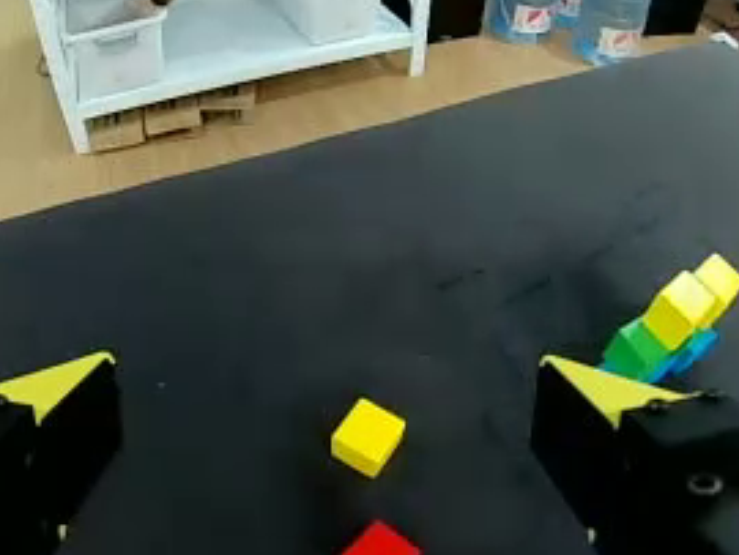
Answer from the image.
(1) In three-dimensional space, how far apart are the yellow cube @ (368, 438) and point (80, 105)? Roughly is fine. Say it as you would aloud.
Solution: Fifty-nine inches.
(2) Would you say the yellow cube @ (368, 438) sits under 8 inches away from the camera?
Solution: Nope.
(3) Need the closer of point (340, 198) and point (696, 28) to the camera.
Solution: Point (340, 198).
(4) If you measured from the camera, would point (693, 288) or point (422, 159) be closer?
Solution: Point (693, 288).
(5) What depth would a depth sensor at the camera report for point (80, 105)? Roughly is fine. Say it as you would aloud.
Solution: Fifty-seven inches.
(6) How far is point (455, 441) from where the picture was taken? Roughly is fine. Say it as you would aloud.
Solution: Fourteen inches.
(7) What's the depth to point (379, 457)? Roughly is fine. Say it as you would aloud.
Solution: Twelve inches.
